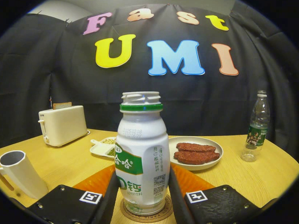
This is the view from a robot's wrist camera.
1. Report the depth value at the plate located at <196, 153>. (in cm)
29.4 centimetres.
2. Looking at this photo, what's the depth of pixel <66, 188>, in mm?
58 millimetres.
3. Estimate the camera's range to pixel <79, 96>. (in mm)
890 millimetres.
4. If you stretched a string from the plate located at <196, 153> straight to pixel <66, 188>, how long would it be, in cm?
31.6 centimetres.
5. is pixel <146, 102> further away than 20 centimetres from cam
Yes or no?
No.
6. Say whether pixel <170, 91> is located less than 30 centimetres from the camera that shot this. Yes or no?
No.
